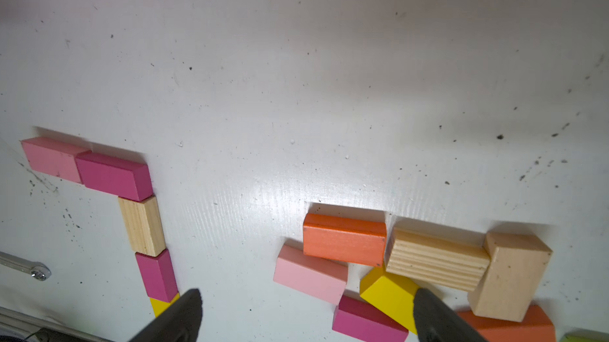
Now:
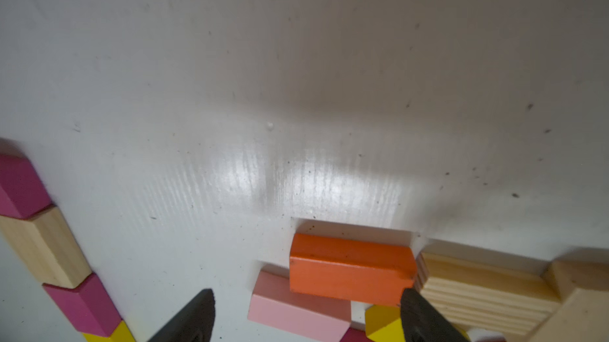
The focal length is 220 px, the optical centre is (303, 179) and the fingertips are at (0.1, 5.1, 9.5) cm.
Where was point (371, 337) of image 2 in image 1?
[363, 296]
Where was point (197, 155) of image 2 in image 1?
[248, 160]
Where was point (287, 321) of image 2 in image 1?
[301, 282]
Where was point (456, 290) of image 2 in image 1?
[415, 250]
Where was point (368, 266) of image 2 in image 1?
[355, 232]
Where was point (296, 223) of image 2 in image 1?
[307, 205]
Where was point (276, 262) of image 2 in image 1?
[294, 237]
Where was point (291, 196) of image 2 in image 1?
[304, 186]
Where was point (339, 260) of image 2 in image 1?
[338, 228]
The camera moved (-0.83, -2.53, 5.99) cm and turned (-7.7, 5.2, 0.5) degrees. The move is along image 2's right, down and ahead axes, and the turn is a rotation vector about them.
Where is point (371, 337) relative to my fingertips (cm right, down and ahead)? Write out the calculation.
In image 1: (363, 296)
Lens distortion: small
Corrected for the turn = (363, 296) rotated by (7.7, -5.2, -0.5) degrees = (340, 258)
Shift in y = 258 - 337 = -79 px
Pixels from centre = 258 - 179 = 79 px
Depth = (focal length × move down - pixels from centre × move ahead) / shift = (220 × (-2.53) - 79 × 5.99) / (-79) = (-556.6 - 473.21) / (-79) = -1029.81 / (-79) = 13.0 cm
Right of the camera ≈ 4.0 cm
Down from the camera ≈ 8.8 cm
Offset = (right, down, depth) - fingertips = (4.0, 8.8, 13.0) - (0.1, 5.1, 9.5) = (3.9, 3.7, 3.5) cm
Between the fingers? no
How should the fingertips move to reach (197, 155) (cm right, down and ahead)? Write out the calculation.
In image 1: (248, 160)
Lens distortion: small
Corrected for the turn = (248, 160) rotated by (7.7, -5.2, -0.5) degrees = (224, 129)
Shift in x = 224 - 197 = 27 px
Pixels from centre = 224 - 303 = -79 px
Depth = (focal length × move right - pixels from centre × move ahead) / shift = (220 × (-0.83) - (-79) × 5.99) / 27 = (-182.6 - (-473.21)) / 27 = 290.61 / 27 = 10.8 cm
Right of the camera = (x - centre x) × depth / focal length = (197 - 303) × 10.8 / 220 = -5.2 cm
Down from the camera = (y - centre y) × depth / focal length = (155 - 179) × 10.8 / 220 = -1.2 cm
Offset = (right, down, depth) - fingertips = (-5.2, -1.2, 10.8) - (0.1, 5.1, 9.5) = (-5.3, -6.3, 1.3) cm
Between the fingers? no
